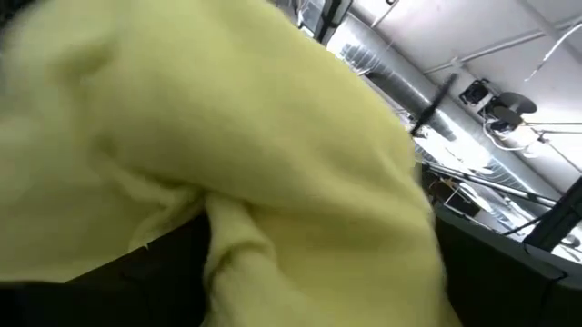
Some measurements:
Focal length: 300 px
The z-distance from the camera to point (369,145) is 91 millimeters.
The z-distance from the camera to point (370,161) is 91 millimeters.
The z-distance from the camera to point (96,174) is 88 millimeters.
The z-distance from the camera to point (175,214) is 90 millimeters.
The z-distance from the camera to point (129,200) is 90 millimeters.
